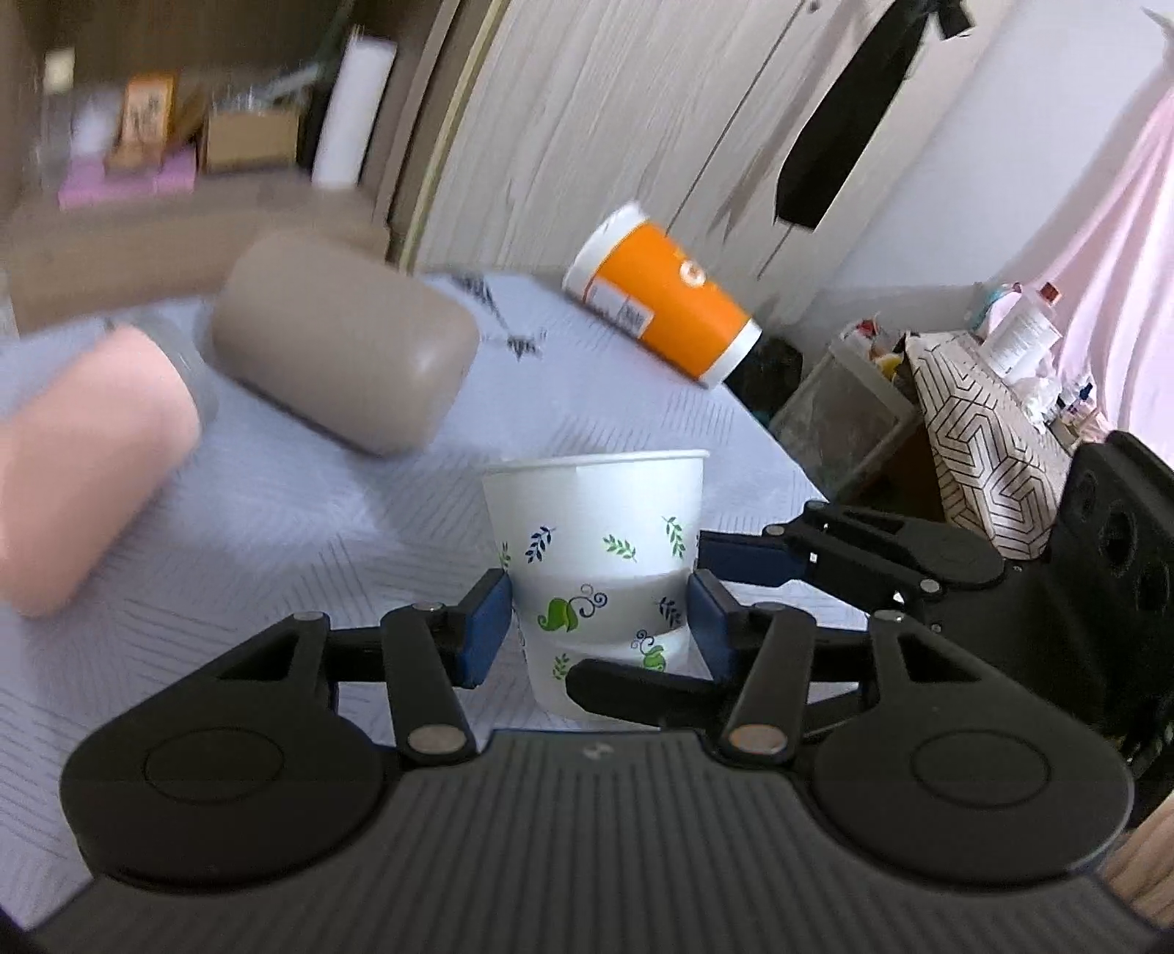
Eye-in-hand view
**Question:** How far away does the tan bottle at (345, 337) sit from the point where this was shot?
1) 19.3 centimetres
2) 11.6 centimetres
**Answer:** 1) 19.3 centimetres

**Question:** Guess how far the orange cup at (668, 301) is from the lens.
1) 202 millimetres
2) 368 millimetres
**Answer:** 2) 368 millimetres

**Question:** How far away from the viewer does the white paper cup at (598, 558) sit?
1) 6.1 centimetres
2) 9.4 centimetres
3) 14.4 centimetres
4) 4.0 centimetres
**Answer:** 3) 14.4 centimetres

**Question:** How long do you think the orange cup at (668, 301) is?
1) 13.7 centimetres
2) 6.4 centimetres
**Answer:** 1) 13.7 centimetres

